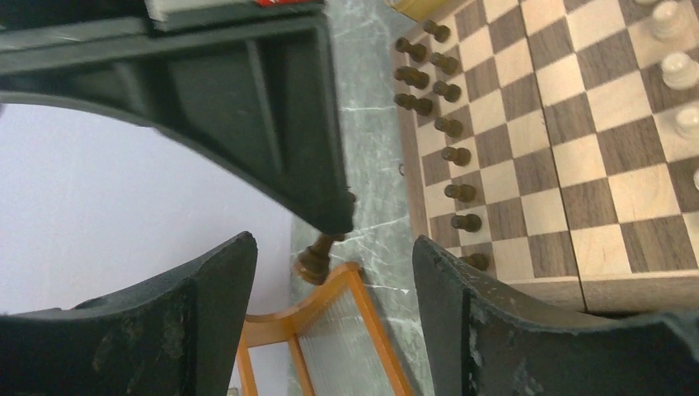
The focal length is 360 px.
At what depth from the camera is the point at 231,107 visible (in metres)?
0.12

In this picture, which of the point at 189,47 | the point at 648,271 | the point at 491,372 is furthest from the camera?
the point at 648,271

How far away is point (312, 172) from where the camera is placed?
0.14 m

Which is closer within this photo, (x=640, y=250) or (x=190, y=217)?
(x=640, y=250)

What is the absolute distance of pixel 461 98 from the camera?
12.69 inches

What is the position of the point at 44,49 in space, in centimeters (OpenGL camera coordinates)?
(-8.3, 4.1, -9.6)

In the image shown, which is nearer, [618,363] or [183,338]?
[618,363]

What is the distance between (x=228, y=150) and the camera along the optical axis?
127 mm

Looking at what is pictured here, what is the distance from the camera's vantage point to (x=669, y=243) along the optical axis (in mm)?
203

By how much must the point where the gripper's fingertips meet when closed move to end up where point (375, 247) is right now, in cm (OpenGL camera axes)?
(3.9, -3.9, -28.2)

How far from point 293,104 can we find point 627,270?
226mm

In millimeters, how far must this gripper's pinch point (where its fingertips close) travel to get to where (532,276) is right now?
184

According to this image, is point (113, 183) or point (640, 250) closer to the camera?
point (640, 250)

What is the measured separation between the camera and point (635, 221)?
8.50 inches

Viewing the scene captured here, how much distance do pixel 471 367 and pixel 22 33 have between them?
0.14 m

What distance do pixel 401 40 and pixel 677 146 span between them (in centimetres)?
23.8

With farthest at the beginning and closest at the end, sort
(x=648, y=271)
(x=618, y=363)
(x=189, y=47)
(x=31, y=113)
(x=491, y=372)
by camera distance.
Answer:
(x=31, y=113), (x=648, y=271), (x=189, y=47), (x=491, y=372), (x=618, y=363)

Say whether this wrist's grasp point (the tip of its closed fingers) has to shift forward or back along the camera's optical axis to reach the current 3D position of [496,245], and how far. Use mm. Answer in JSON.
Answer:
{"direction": "forward", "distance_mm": 136}

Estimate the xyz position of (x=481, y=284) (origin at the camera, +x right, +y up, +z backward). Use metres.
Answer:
(0.035, -0.022, -0.094)

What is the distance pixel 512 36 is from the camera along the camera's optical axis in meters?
0.29

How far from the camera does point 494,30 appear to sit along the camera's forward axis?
30.1 centimetres

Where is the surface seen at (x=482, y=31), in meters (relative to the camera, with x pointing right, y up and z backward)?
(0.118, 0.148, -0.310)

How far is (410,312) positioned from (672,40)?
0.30 meters

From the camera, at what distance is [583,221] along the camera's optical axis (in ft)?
0.78

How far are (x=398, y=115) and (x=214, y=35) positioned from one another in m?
0.30

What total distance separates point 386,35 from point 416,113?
14.7cm

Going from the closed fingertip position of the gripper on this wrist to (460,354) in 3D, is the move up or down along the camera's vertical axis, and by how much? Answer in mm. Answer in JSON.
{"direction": "down", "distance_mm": 21}
